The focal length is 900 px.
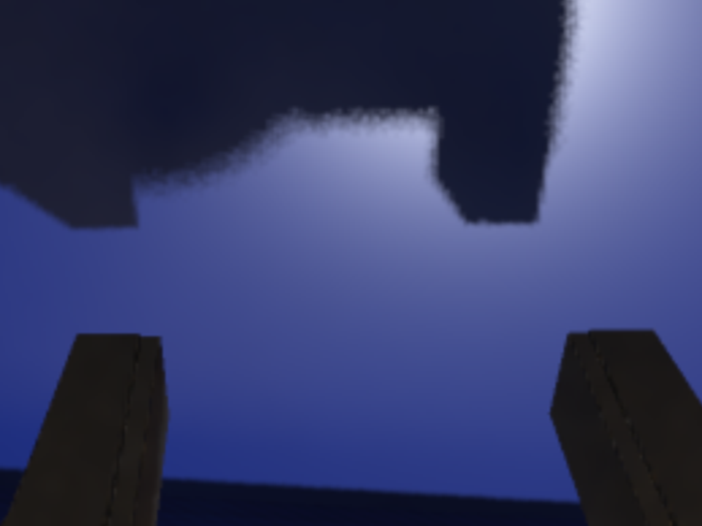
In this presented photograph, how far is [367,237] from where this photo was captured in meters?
0.137

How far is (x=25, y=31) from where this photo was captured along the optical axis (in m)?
0.114

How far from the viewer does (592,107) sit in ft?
0.417

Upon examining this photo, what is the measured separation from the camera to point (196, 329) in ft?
0.475

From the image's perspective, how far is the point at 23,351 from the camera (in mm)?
145

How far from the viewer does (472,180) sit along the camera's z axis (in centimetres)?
13.2

